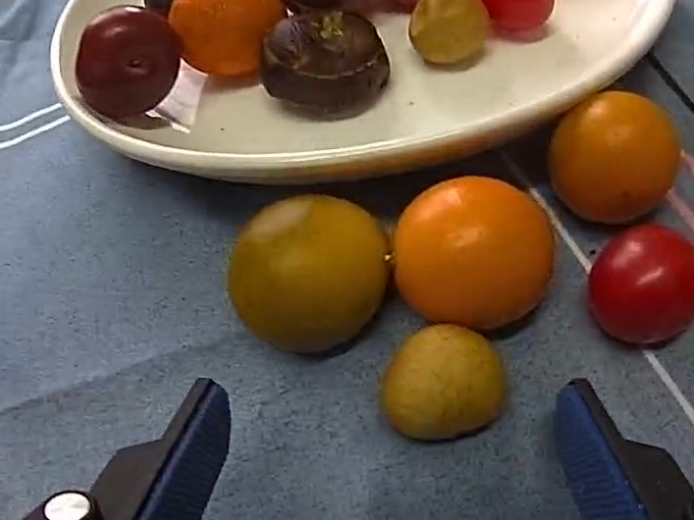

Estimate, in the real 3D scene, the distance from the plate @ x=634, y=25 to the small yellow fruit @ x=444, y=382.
Approximately 13.5 centimetres.
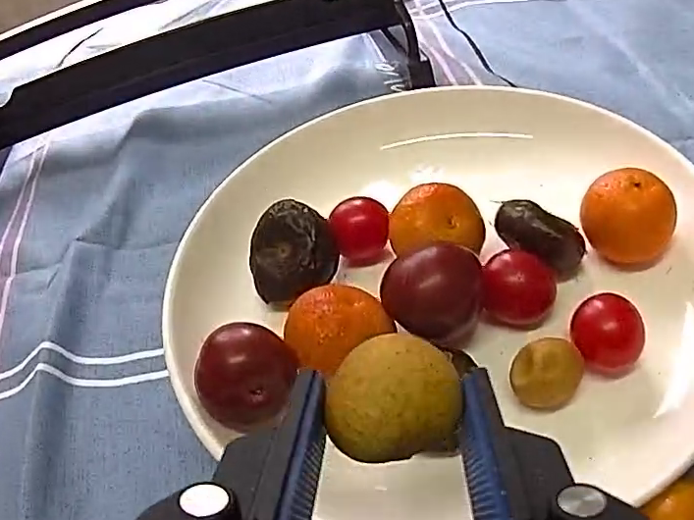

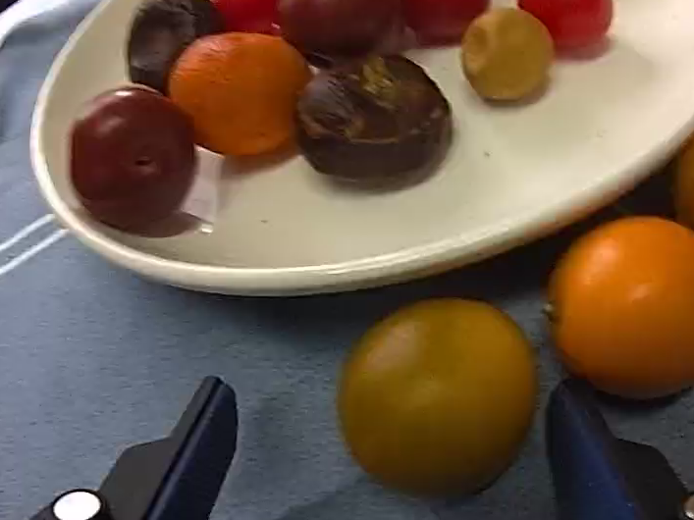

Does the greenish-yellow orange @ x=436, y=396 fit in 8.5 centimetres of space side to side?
yes
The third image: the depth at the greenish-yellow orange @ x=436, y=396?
Looks like 10.2 centimetres.
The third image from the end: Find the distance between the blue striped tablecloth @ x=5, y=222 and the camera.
19.6 centimetres, roughly.
